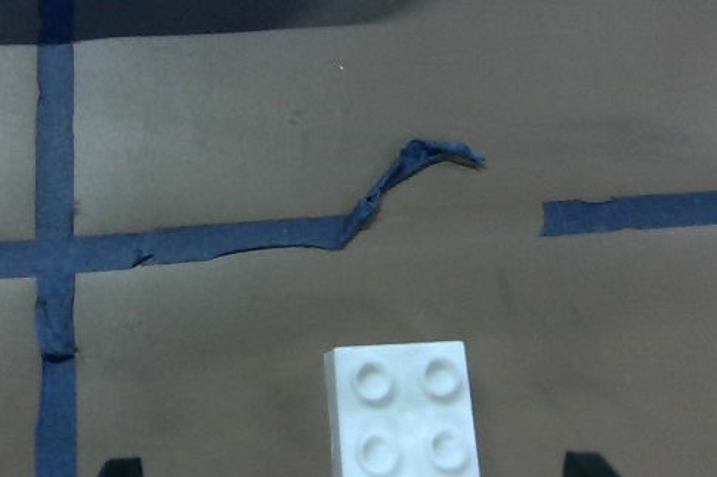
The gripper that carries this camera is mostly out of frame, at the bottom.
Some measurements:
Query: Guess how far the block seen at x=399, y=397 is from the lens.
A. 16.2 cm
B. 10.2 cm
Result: A
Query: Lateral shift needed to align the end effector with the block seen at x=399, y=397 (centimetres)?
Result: right 1.2 cm
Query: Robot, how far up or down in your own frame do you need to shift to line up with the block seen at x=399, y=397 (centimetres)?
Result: up 1.7 cm
